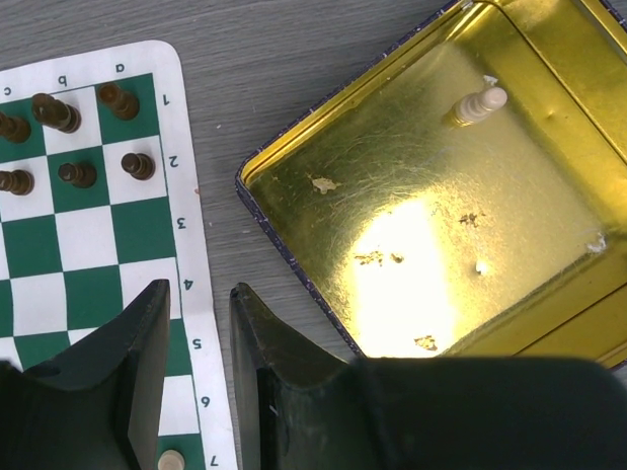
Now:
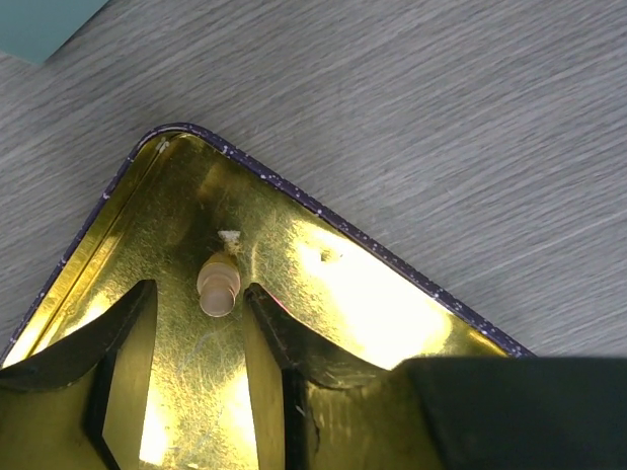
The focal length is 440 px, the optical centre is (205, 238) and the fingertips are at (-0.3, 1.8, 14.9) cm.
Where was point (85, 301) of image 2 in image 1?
[367, 98]
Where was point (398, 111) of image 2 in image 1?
out of view
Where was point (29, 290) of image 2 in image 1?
[323, 84]
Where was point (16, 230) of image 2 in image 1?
[331, 40]
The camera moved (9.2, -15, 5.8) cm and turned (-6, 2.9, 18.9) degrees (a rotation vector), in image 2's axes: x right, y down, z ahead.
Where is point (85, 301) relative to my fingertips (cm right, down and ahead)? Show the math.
Same point in image 1: (367, 98)
Lens distortion: small
With the camera's turn undone = (367, 98) rotated by (6, -2.9, -18.9) degrees = (286, 5)
Parallax in y = 5 − 301 = -296 px
Pixels from centre = 5 − 238 = -233 px
Depth = (focal length × move down − pixels from centre × move ahead) ÷ parallax = (440 × (-15) − (-233) × 5.8) ÷ (-296) = (-6600 − (-1351.4)) ÷ (-296) = -5248.6 ÷ (-296) = 17.7 cm
Right of the camera = (x − centre x) × depth ÷ focal length = (85 − 205) × 17.7 ÷ 440 = -4.8 cm
Down from the camera = (y − centre y) × depth ÷ focal length = (301 − 238) × 17.7 ÷ 440 = 2.5 cm
From the fingertips = (right, down, depth) − fingertips = (-4.8, 2.5, 17.7) − (-0.3, 1.8, 14.9) = (-4.5, 0.7, 2.8) cm
If I closed now, would that point be between the fingertips? no
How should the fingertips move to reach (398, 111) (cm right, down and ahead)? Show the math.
Same point in image 1: out of view, so can't triangulate
Estimated depth ≈ 16.0 cm
Right of the camera = (x − centre x) × depth ÷ focal length = (398 − 205) × 16.0 ÷ 440 = 7.0 cm
Down from the camera = (y − centre y) × depth ÷ focal length = (111 − 238) × 16.0 ÷ 440 = -4.6 cm
From the fingertips = (right, down, depth) − fingertips = (7.0, -4.6, 16.0) − (-0.3, 1.8, 14.9) = (7.3, -6.4, 1.1) cm
If I closed now, would that point be between the fingertips? no
